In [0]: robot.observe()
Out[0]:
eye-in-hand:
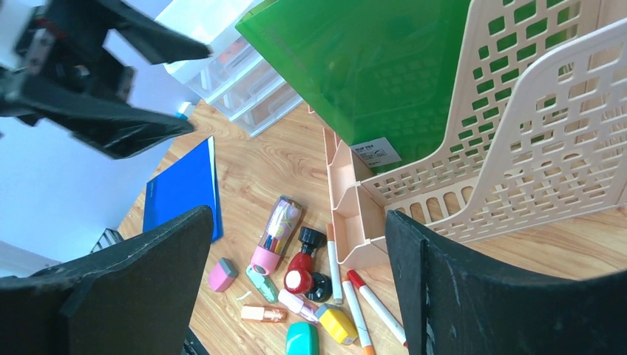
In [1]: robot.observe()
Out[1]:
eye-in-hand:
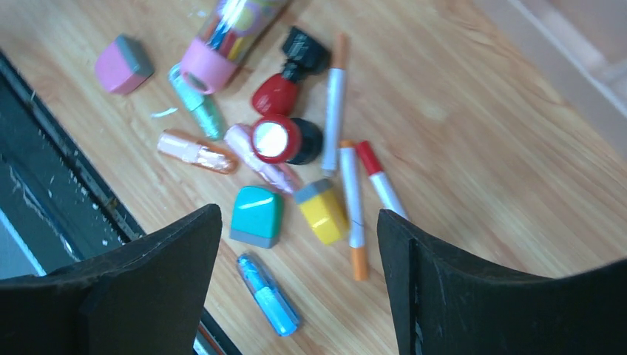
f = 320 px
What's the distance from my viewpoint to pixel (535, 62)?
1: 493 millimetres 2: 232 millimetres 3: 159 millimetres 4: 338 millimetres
2: 232 millimetres
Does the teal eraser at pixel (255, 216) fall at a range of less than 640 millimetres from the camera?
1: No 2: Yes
2: Yes
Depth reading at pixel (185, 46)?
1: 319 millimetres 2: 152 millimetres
1: 319 millimetres
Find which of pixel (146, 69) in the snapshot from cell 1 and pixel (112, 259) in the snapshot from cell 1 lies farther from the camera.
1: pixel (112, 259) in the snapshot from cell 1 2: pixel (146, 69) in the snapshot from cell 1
2: pixel (146, 69) in the snapshot from cell 1
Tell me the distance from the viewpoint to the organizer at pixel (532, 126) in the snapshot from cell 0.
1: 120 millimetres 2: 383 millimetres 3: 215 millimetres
3: 215 millimetres
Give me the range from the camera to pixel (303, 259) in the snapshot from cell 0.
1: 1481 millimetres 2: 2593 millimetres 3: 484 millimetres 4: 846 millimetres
3: 484 millimetres
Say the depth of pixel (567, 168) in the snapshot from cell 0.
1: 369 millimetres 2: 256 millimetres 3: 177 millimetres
2: 256 millimetres
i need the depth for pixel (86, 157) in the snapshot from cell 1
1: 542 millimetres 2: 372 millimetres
2: 372 millimetres
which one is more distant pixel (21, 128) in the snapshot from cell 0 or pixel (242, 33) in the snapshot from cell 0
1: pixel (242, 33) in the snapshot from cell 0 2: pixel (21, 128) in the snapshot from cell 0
2: pixel (21, 128) in the snapshot from cell 0
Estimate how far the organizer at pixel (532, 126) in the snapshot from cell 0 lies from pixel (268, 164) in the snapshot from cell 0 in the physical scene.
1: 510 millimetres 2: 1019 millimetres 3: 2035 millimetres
1: 510 millimetres
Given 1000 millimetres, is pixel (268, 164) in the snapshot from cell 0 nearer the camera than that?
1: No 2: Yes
2: Yes
